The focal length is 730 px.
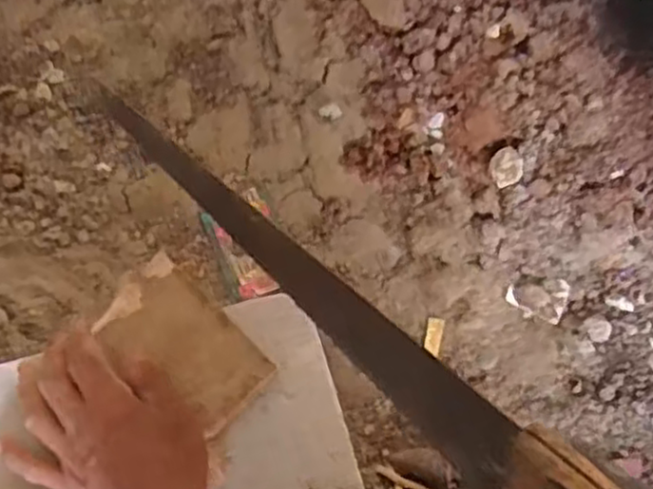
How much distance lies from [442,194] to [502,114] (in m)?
0.099

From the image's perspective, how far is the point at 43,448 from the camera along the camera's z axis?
43.2 centimetres

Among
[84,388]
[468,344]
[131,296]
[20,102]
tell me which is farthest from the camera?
[20,102]

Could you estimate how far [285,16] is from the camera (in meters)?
0.795

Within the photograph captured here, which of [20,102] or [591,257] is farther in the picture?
[20,102]

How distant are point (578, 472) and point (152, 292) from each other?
0.975ft

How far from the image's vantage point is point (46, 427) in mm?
426

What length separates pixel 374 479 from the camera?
66.4 cm

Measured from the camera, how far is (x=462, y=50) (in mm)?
758

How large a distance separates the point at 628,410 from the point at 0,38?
2.567ft

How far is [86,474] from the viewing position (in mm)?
409

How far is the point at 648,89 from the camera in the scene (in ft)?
2.349

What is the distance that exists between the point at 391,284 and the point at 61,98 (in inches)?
16.56

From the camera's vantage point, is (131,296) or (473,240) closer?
(131,296)

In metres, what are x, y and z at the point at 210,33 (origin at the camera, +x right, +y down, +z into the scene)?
(-0.132, -0.239, 0.832)

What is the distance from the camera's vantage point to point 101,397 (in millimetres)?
414

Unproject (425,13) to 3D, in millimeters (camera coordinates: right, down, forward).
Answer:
(102, -238, 764)

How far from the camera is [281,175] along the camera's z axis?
30.78 inches

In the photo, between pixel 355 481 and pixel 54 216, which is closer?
pixel 355 481

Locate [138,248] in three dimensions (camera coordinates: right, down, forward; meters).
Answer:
(-0.194, 0.004, 0.750)

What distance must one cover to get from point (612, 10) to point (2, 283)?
70.3 centimetres

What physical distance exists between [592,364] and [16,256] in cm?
57.8

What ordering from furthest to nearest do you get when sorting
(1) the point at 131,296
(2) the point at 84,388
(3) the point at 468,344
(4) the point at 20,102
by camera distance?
(4) the point at 20,102 → (3) the point at 468,344 → (1) the point at 131,296 → (2) the point at 84,388
